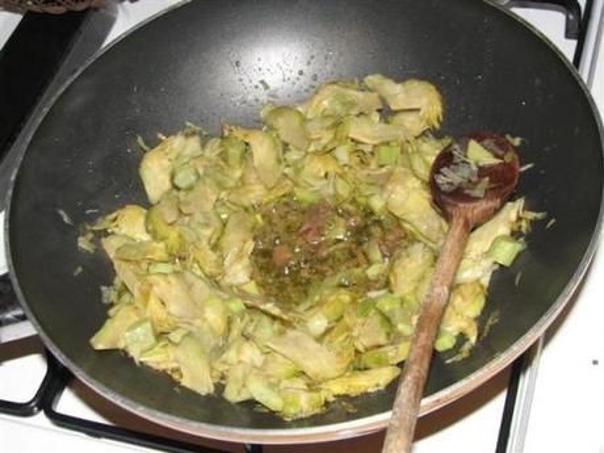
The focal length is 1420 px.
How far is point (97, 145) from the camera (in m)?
0.707
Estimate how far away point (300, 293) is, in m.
0.663
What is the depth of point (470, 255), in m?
0.651
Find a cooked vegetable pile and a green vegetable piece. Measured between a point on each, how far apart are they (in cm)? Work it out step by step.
Cooked vegetable pile: at (296, 248), depth ≈ 67.9 cm
Green vegetable piece: at (310, 355), depth ≈ 62.2 cm
Offset across the image ≈ 4.6 cm
Depth offset = 67.9 − 62.2 = 5.7 cm
Straight-line distance = √(offset across the image² + depth offset²) = √(4.6² + 5.7²) = 7.3 cm
